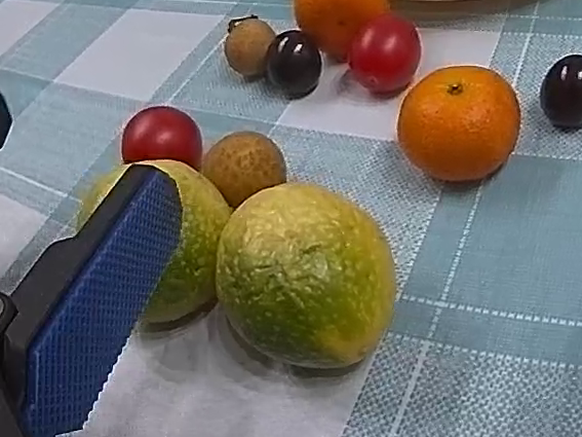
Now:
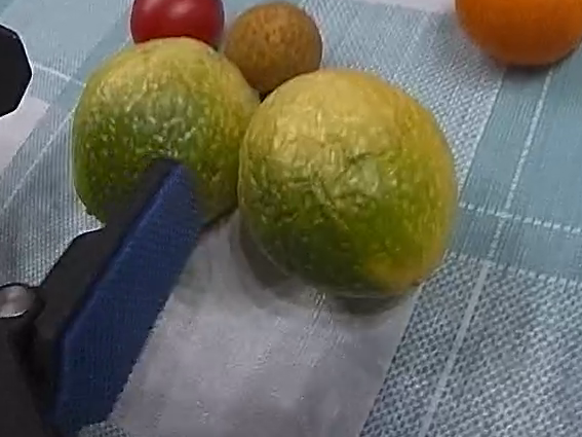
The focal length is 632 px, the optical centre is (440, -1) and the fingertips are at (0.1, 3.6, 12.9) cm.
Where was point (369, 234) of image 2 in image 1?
[320, 310]
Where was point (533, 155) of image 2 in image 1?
[466, 255]
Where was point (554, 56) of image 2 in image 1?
[483, 172]
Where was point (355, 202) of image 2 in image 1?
[309, 283]
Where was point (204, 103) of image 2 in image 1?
[187, 211]
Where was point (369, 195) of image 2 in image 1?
[319, 278]
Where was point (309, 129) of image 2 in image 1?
[272, 227]
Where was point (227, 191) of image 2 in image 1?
[207, 284]
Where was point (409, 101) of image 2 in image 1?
[355, 209]
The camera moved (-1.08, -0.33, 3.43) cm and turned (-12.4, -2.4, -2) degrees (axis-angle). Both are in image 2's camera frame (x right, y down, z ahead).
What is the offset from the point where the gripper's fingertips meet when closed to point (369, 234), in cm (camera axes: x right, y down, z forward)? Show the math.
Match in image 1: (320, 310)
Lens distortion: too large to triangulate
Depth ≈ 11.5 cm
Right of the camera ≈ -1.4 cm
Down from the camera ≈ 4.5 cm
Offset = (right, down, depth) - fingertips = (-1.4, 4.5, 11.5) - (0.1, 3.6, 12.9) = (-1.5, 0.9, -1.4) cm
Between the fingers? yes
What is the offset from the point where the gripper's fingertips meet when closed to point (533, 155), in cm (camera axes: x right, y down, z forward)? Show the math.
Match in image 1: (466, 255)
Lens distortion: noticeable, but triangulation still works here
Without the rotation = (466, 255) rotated by (12.4, 2.4, 2) degrees = (484, 108)
Disparity in x = 484 - 533 = -49 px
Pixels from centre = 484 - 440 = 44 px
Depth = (focal length * move right - pixels from centre * move ahead) / disparity = (632 * (-1.08) - 44 * 3.43) / (-49) = (-682.56 - 150.92) / (-49) = -833.48 / (-49) = 17.0 cm
Right of the camera = (x - centre x) * depth / focal length = (533 - 440) * 17.0 / 632 = 2.5 cm
Down from the camera = (y - centre y) * depth / focal length = (155 - (-1)) * 17.0 / 632 = 4.2 cm
Offset = (right, down, depth) - fingertips = (2.5, 4.2, 17.0) - (0.1, 3.6, 12.9) = (2.4, 0.6, 4.1) cm
Between the fingers? no
